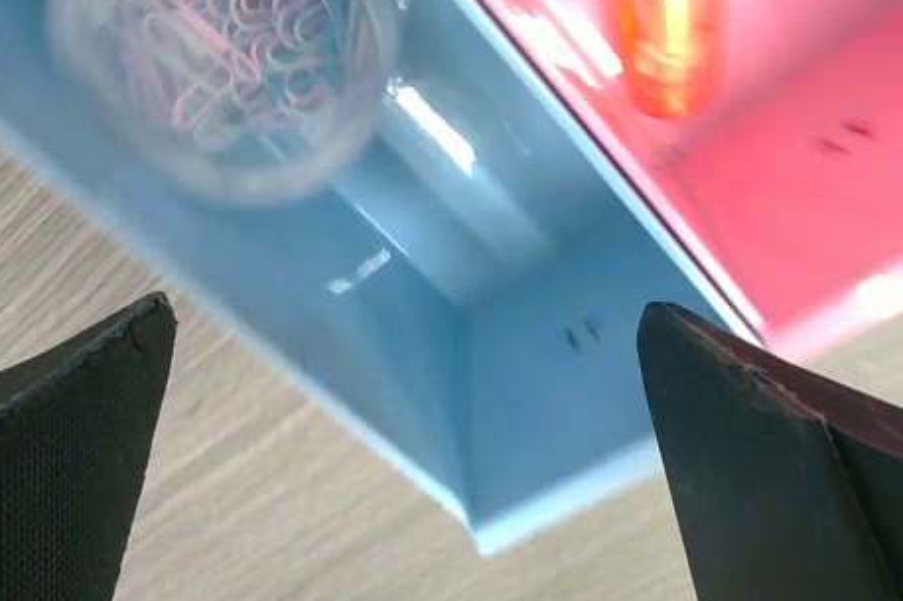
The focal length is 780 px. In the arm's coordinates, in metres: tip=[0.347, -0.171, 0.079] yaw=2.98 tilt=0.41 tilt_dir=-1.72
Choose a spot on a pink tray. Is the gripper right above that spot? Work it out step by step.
Pink tray: pixel (874, 152)
Where the gripper would land: (417, 173)
Gap right in the image ≈ 0.094 m
Gap up in the image ≈ 0.024 m
Image right, in the arm's axes = (cos(yaw), sin(yaw)) = (cos(2.98), sin(2.98)) = (-0.987, 0.161)
Image up, in the arm's axes = (-sin(yaw), cos(yaw)) = (-0.161, -0.987)
Move = gap right * image right + gap up * image up = 0.094 * (-0.987, 0.161) + 0.024 * (-0.161, -0.987) = (-0.097, -0.009) m
Goal = tip + move = (0.347, -0.171) + (-0.097, -0.009) = (0.250, -0.180) m
Distance to move = sqrt((-0.097)^2 + (-0.009)^2) = 0.097 m
Lined up (within 0.02 m)? 0.097 >= 0.02, so no
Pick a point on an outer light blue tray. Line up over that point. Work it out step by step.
Outer light blue tray: pixel (450, 298)
Where the gripper would land: (417, 173)
Gap right in the image ≈ 0.009 m
Gap up in the image ≈ -0.040 m
Image right, in the arm's axes = (cos(yaw), sin(yaw)) = (cos(2.98), sin(2.98)) = (-0.987, 0.161)
Image up, in the arm's axes = (-sin(yaw), cos(yaw)) = (-0.161, -0.987)
Move = gap right * image right + gap up * image up = 0.009 * (-0.987, 0.161) + (-0.040) * (-0.161, -0.987) = (-0.002, 0.041) m
Goal = tip + move = (0.347, -0.171) + (-0.002, 0.041) = (0.345, -0.130) m
Distance to move = sqrt((-0.002)^2 + 0.041^2) = 0.041 m
Lined up before the move (within 0.02 m)? 0.041 >= 0.02, so no
